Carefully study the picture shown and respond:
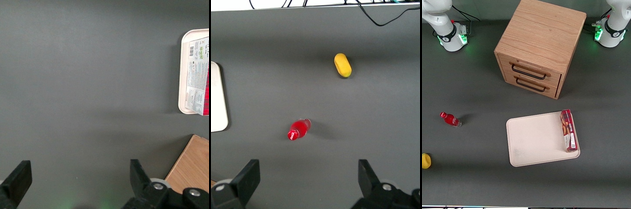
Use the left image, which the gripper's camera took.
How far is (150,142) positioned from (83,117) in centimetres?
25.7

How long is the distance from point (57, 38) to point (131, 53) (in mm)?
239

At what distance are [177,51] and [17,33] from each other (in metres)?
0.509

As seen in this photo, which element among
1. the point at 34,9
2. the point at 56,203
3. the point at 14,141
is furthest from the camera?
the point at 56,203

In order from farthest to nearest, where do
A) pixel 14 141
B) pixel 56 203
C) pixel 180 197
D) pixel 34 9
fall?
pixel 56 203, pixel 14 141, pixel 34 9, pixel 180 197

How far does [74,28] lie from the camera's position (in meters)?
0.521

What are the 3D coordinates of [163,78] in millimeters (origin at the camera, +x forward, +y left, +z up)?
(567, -193, 84)

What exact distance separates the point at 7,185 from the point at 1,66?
54.1 cm

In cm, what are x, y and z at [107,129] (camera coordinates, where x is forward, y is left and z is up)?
(59.7, -1.0, -8.7)

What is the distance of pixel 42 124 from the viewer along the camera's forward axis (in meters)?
0.584

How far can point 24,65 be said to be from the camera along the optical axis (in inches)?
21.18

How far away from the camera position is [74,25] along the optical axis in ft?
1.702

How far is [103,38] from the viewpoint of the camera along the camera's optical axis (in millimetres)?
531

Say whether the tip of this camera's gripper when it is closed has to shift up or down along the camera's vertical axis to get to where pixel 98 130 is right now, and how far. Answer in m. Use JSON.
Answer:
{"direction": "down", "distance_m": 0.037}

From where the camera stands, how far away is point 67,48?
0.532 meters

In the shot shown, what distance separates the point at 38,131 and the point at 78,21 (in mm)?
394

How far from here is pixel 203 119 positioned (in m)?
0.603

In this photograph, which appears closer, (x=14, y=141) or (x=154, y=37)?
(x=154, y=37)

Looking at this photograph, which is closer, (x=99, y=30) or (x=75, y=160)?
(x=99, y=30)

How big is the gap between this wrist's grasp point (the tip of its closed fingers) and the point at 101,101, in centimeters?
41.9

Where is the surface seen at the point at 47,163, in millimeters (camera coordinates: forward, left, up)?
(617, 214, -221)

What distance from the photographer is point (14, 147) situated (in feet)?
1.965

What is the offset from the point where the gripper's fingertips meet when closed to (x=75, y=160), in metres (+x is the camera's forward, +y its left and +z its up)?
(0.458, 0.084, -0.154)

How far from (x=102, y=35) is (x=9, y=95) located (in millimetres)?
369

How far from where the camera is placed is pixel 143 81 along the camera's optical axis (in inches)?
22.29

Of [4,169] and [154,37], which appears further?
[4,169]

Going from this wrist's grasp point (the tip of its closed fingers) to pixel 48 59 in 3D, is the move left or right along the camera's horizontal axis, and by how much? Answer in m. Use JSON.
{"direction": "left", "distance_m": 0.159}
